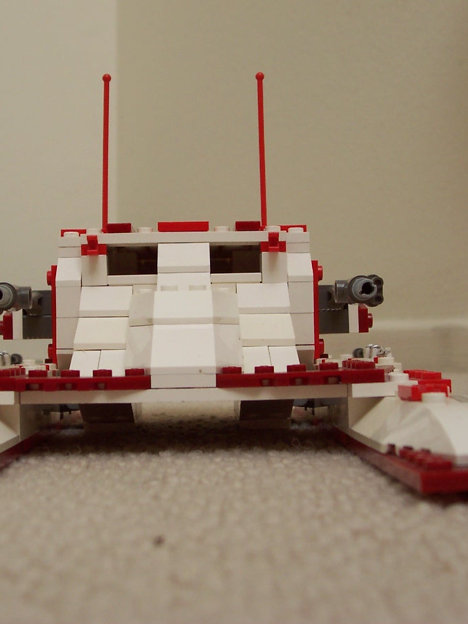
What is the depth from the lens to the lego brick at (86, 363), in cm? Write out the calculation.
Edges: (70, 363), (98, 363)
Real span parallel to the image plane ~ 0.8 cm
Apparent span = 98 - 70 = 28 px
Focal length ~ 1100 px
Depth = focal length * real span / apparent span = 1100 * 0.8 / 28 = 31.4 cm
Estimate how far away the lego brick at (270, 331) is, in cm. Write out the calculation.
Edges: (240, 330), (294, 330)
Real span parallel to the image plane ~ 1.6 cm
Apparent span = 294 - 240 = 54 px
Depth = focal length * real span / apparent span = 1100 * 1.6 / 54 = 32.6 cm
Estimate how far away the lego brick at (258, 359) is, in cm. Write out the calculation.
Edges: (243, 359), (270, 359)
Real span parallel to the image plane ~ 0.8 cm
Apparent span = 270 - 243 = 27 px
Depth = focal length * real span / apparent span = 1100 * 0.8 / 27 = 32.6 cm
